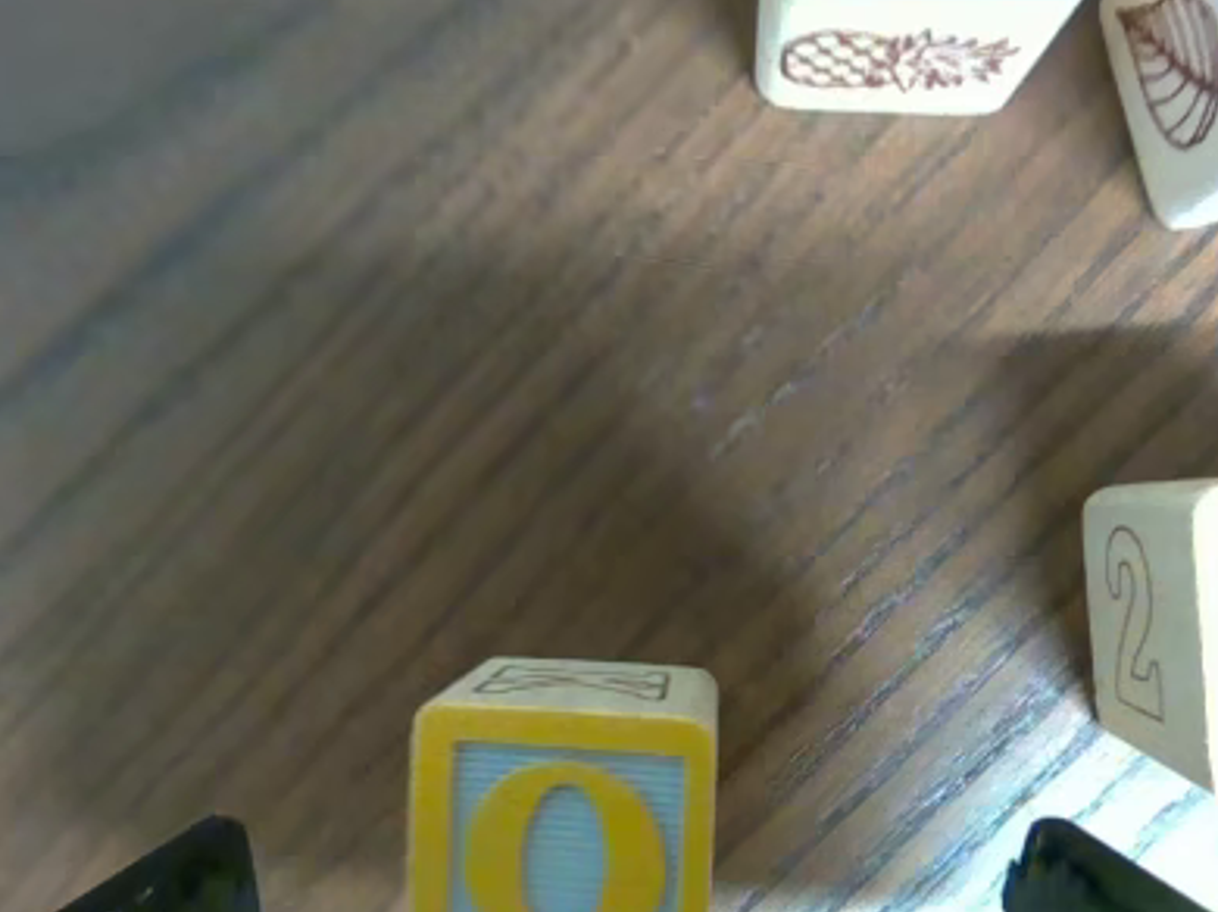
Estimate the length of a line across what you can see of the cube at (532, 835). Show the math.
True size ≈ 2.9 cm
Endpoints: (411, 829), (711, 844)
Size in pixels = sqrt((711 - 411)^2 + (844 - 829)^2) = 300 px
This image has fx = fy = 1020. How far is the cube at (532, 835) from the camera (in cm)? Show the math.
Depth = focal length * true size / size in pixels = 1020 * 2.9 / 300 = 9.9 cm
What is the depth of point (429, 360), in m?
0.13
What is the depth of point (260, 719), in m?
0.13
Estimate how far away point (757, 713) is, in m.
0.12
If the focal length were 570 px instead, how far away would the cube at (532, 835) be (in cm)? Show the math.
Depth = focal length * true size / size in pixels = 570 * 2.9 / 300 = 5.5 cm
